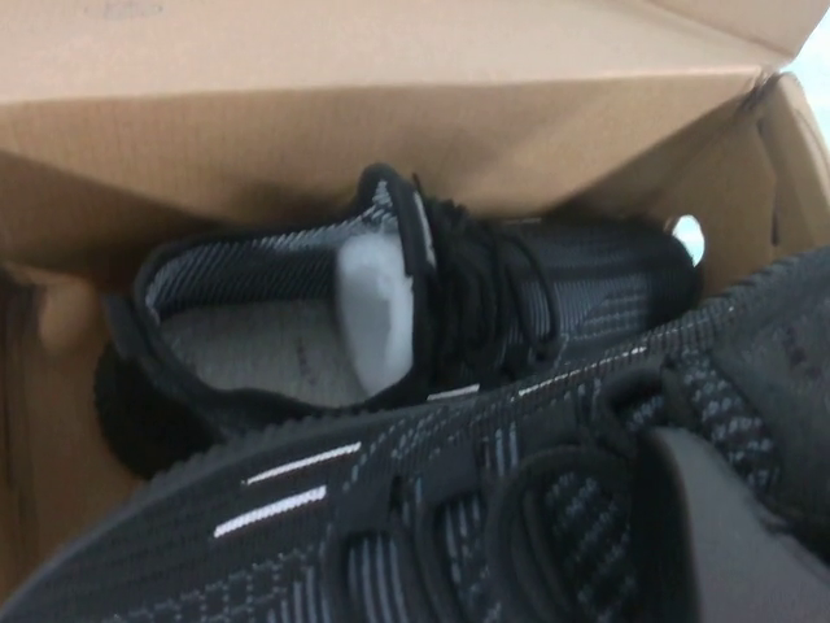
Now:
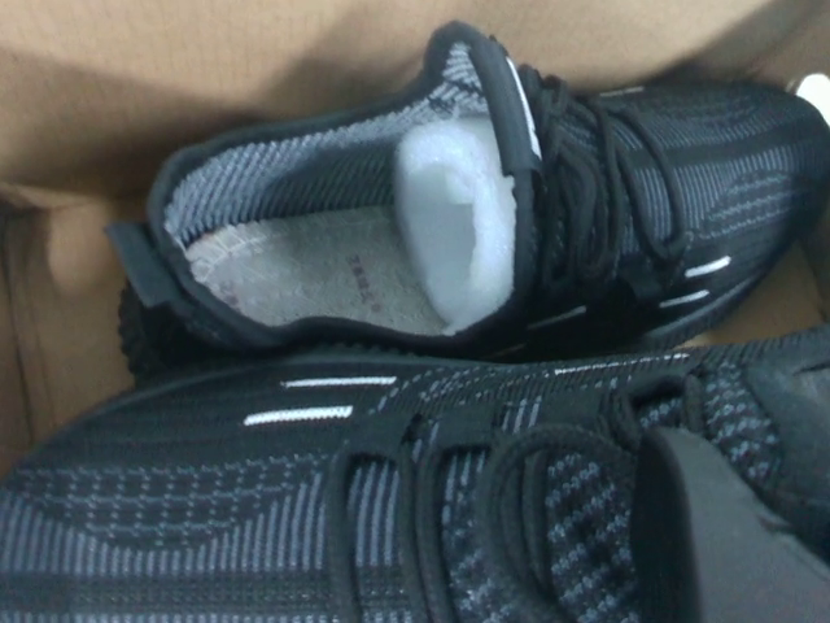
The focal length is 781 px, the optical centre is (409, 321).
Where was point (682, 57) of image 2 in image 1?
[574, 196]
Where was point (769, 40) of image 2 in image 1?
[644, 187]
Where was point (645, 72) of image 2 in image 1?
[544, 206]
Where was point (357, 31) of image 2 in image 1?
[311, 165]
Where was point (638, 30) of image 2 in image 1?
[536, 175]
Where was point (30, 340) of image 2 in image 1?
[17, 397]
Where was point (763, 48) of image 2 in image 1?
[639, 193]
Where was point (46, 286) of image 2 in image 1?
[35, 352]
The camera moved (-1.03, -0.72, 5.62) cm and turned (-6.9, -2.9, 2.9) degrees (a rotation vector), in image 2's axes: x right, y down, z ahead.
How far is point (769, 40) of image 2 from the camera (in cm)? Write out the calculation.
In image 1: (644, 187)
Lens distortion: small
Without the rotation = (644, 187) rotated by (6.9, 2.9, -2.9) degrees = (686, 71)
Disparity in x = 686 - 769 = -83 px
Pixels from centre = 686 - 409 = 277 px
Depth = (focal length * move right - pixels from centre * move ahead) / disparity = (781 * (-1.03) - 277 * 5.62) / (-83) = (-804.43 - 1556.74) / (-83) = -2361.17 / (-83) = 28.4 cm
